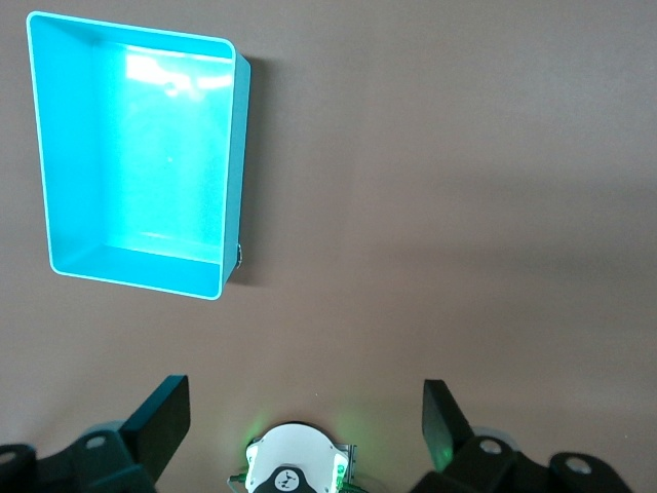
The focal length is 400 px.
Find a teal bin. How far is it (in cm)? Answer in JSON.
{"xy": [142, 107], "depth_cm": 56.3}
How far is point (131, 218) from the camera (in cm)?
61.7
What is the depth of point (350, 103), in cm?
54.2
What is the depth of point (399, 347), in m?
0.655
